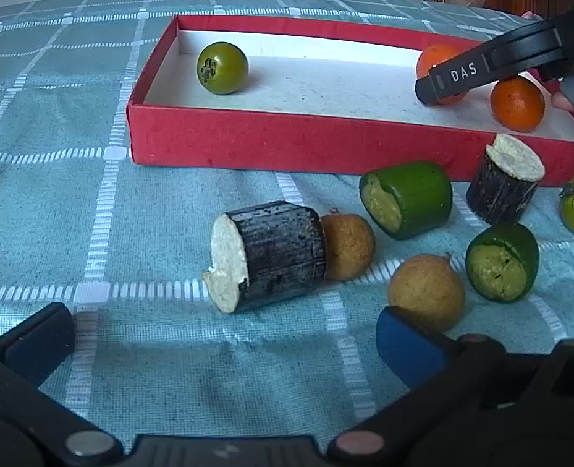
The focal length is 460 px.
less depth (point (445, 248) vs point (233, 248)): point (233, 248)
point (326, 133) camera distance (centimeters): 22
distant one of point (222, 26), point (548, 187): point (222, 26)
